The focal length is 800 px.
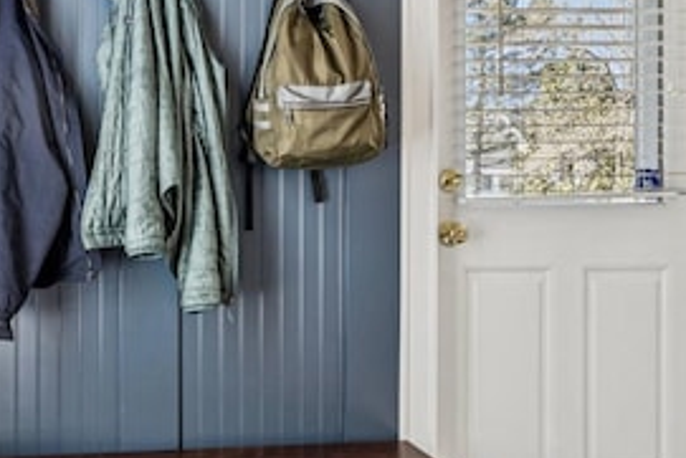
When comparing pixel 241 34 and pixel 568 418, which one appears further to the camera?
pixel 568 418

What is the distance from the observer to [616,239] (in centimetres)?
237

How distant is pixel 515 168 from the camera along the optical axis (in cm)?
226

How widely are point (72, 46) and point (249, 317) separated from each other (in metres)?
0.77

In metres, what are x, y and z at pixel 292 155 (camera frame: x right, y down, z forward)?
(-0.12, -0.16, 1.77)

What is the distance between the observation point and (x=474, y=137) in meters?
2.22

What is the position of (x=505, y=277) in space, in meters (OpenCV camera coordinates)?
(0.41, 0.13, 2.27)

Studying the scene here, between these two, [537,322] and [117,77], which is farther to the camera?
[537,322]

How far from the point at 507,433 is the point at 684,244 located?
717mm

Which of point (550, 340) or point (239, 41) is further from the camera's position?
point (550, 340)

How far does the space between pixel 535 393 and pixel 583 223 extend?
1.56 ft

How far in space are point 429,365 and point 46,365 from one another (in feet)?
3.12

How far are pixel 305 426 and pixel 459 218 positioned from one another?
0.68m

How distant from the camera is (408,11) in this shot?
209cm

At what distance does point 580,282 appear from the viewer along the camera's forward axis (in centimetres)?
234

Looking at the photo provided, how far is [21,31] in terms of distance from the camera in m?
1.63

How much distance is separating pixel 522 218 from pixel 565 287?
0.74ft

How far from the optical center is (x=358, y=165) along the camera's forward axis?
1.98 m

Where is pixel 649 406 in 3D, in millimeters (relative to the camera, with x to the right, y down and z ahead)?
(809, 483, 2406)

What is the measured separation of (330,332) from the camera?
2.01m

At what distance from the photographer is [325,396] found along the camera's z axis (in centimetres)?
200
